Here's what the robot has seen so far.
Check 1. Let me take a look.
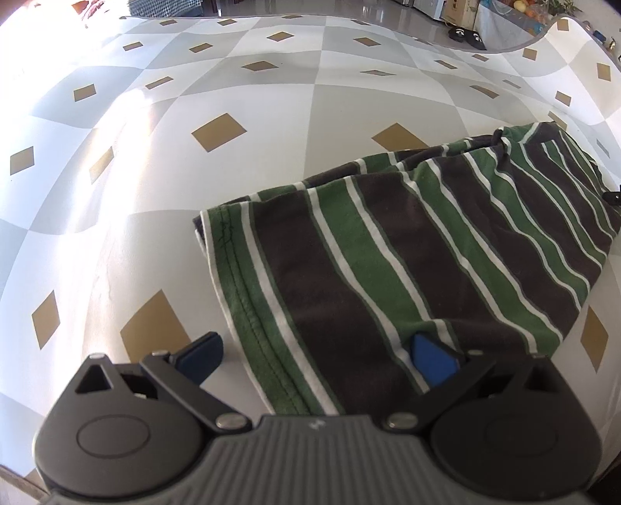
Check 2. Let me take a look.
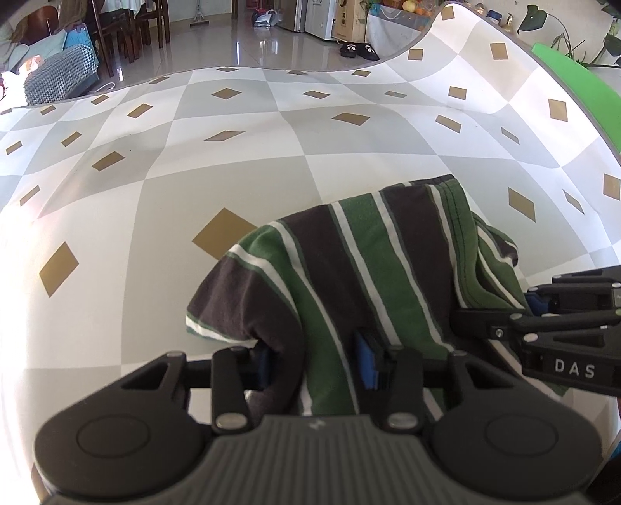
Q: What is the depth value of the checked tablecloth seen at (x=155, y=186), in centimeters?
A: about 25.1 centimetres
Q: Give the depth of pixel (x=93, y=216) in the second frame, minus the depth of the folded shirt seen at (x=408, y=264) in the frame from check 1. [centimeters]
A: 6.6 centimetres
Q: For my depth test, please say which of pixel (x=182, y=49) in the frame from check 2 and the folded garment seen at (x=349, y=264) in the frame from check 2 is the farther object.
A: pixel (x=182, y=49) in the frame from check 2
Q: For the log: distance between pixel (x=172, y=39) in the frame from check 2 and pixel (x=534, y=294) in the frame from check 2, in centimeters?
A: about 364.3 centimetres
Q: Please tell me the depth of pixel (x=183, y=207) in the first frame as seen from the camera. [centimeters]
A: about 19.9 centimetres
